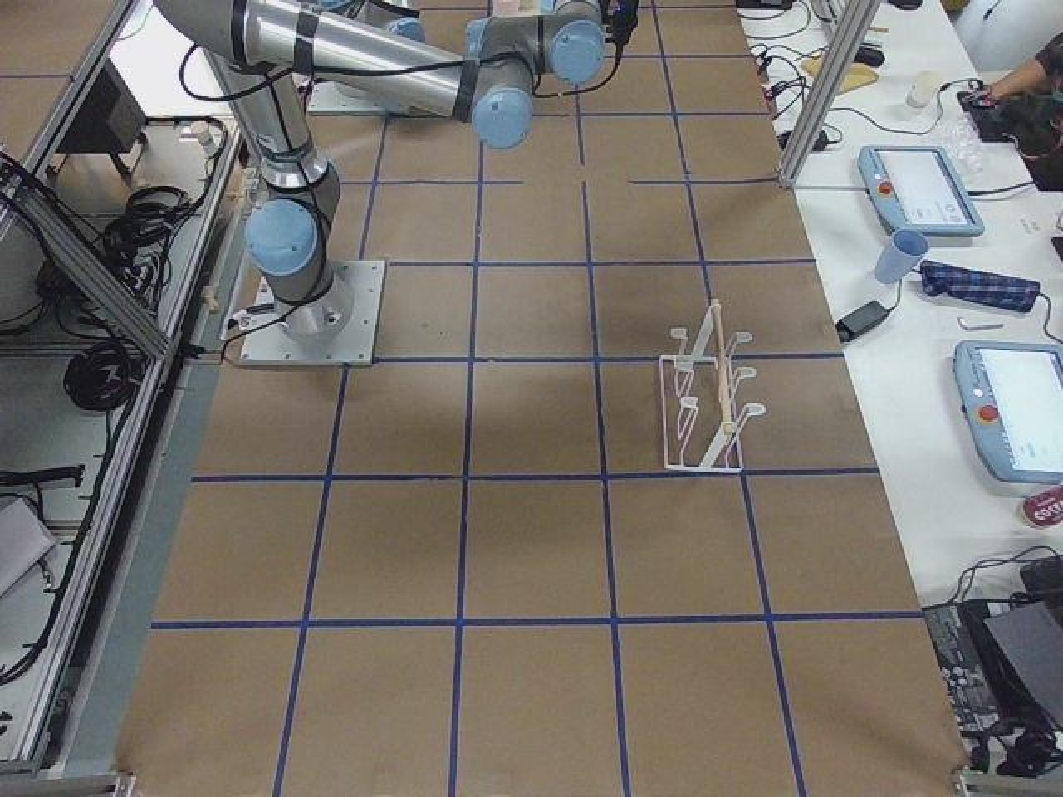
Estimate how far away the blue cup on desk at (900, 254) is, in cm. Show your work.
Physical size ≈ 12.2 cm
Opposite edges: (881, 278), (918, 231)
Apparent size = √((918 - 881)² + (278 - 231)²) = 60 px
Focal length ≈ 610 px
Depth = focal length × physical size / apparent size = 610 × 12.2 / 60 = 124.0 cm
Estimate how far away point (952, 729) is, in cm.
87.3
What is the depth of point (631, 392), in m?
1.144
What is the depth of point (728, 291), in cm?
125.8
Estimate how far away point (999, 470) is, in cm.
111.7
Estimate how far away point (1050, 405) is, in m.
1.175
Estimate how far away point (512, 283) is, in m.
1.270
